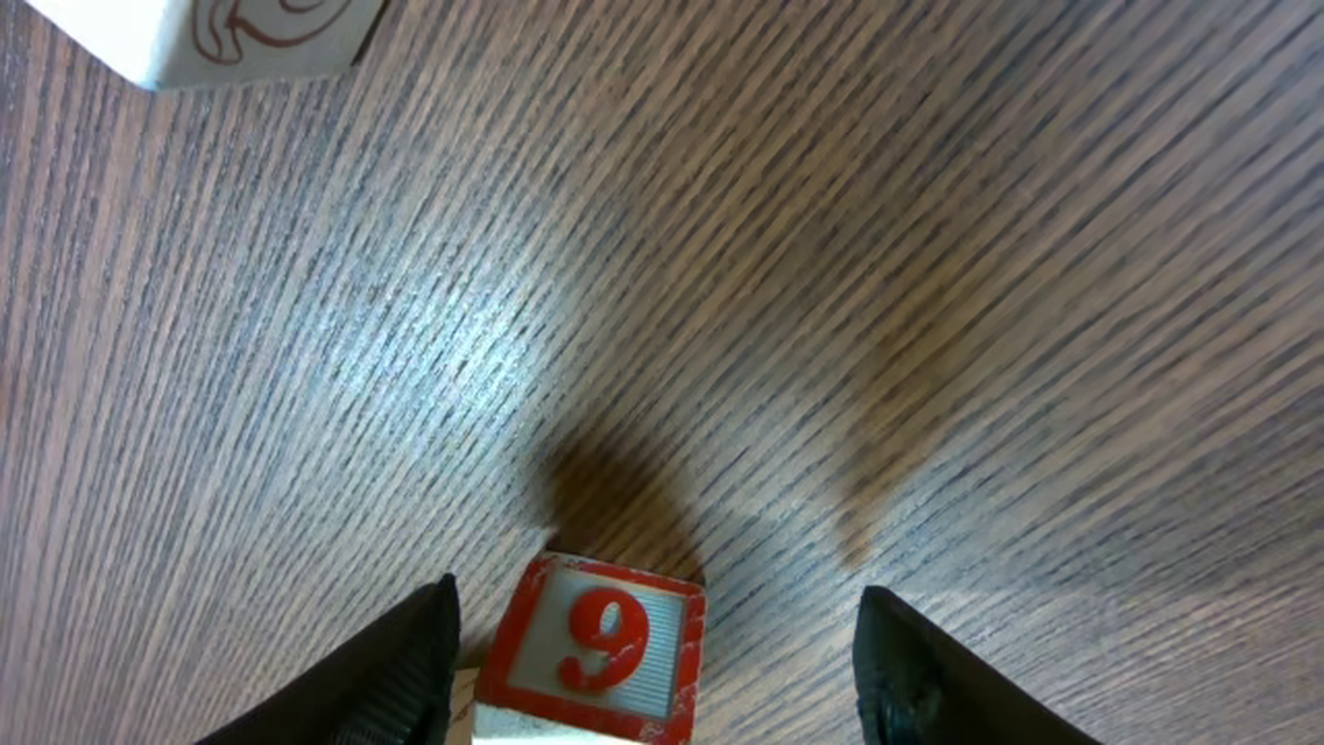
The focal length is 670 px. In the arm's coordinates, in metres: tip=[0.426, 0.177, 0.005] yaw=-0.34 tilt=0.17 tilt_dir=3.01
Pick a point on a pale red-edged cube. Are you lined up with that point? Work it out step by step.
Pale red-edged cube: at (590, 671)
Where the gripper would land: (659, 595)
Gap right in the image ~ -0.007 m
Gap up in the image ~ -0.004 m
Image right, in the arm's axes = (cos(yaw), sin(yaw)) = (cos(-0.34), sin(-0.34)) = (0.943, -0.333)
Image up, in the arm's axes = (-sin(yaw), cos(yaw)) = (0.333, 0.943)
Move = gap right * image right + gap up * image up = -0.007 * (0.943, -0.333) + (-0.004) * (0.333, 0.943) = (-0.008, -0.001) m
Target = tip + move = (0.426, 0.177) + (-0.008, -0.001) = (0.418, 0.176) m
Distance to move = sqrt((-0.008)**2 + (-0.001)**2) = 0.008 m
Lined up (within 0.02 m)? 0.008 < 0.02, so yes
